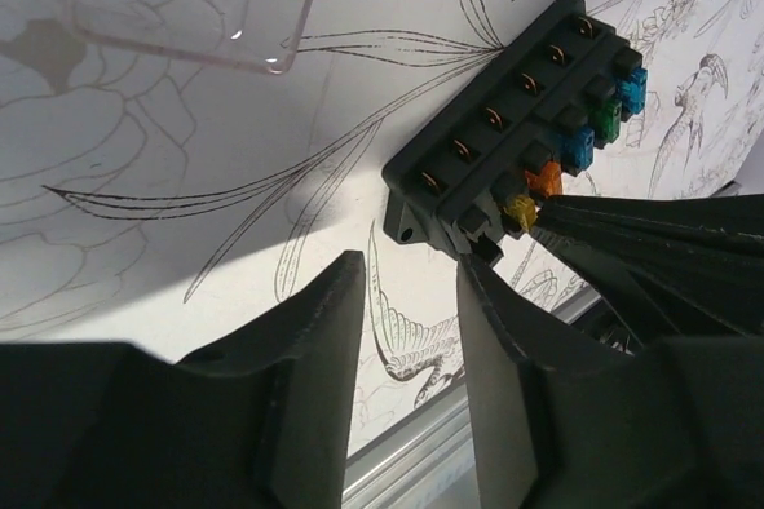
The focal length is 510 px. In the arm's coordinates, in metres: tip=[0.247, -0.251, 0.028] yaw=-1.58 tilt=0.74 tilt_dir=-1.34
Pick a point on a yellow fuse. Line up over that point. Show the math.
Yellow fuse: at (521, 208)
Spot straight below the gripper: (346, 221)
Error right in the image ≈ 0.042 m
Error up in the image ≈ 0.004 m
Image right, in the arm's axes = (cos(yaw), sin(yaw)) = (cos(-1.58), sin(-1.58)) = (-0.009, -1.000)
Image up, in the arm's axes = (-sin(yaw), cos(yaw)) = (1.000, -0.009)
Move = error right · image right + error up · image up = 0.042 · (-0.009, -1.000) + 0.004 · (1.000, -0.009) = (0.004, -0.042) m
Goal = tip + move = (0.247, -0.251) + (0.004, -0.042) = (0.251, -0.293) m
Length of the move = √(0.004² + (-0.042)²) = 0.042 m
Already lined up (within 0.02 m)? 0.042 ≥ 0.02, so no
